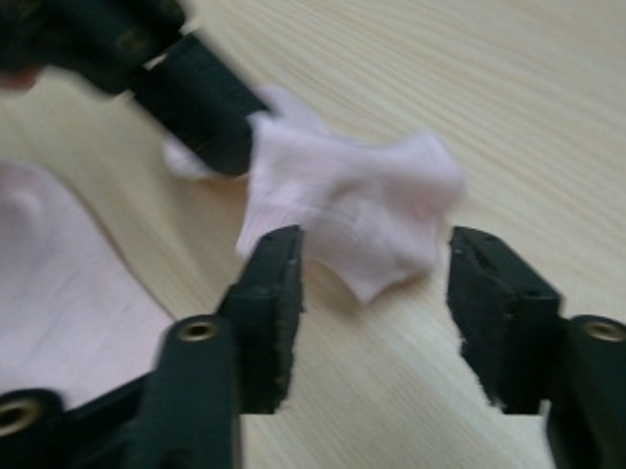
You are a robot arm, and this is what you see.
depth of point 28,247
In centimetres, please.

approximately 19.2 centimetres

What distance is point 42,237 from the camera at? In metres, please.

approximately 0.194 metres

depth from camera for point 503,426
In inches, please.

approximately 5.5 inches

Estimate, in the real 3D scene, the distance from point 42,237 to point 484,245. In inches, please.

approximately 7.4 inches

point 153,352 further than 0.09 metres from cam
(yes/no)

yes

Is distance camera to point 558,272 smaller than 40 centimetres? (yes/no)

yes

